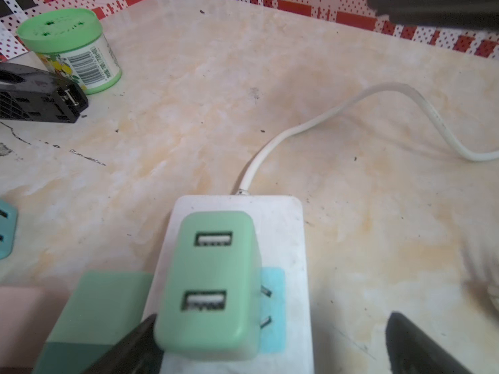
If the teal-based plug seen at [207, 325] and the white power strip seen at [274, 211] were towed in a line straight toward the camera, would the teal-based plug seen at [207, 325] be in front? yes
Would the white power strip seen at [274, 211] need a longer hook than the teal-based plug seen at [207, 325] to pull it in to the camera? yes
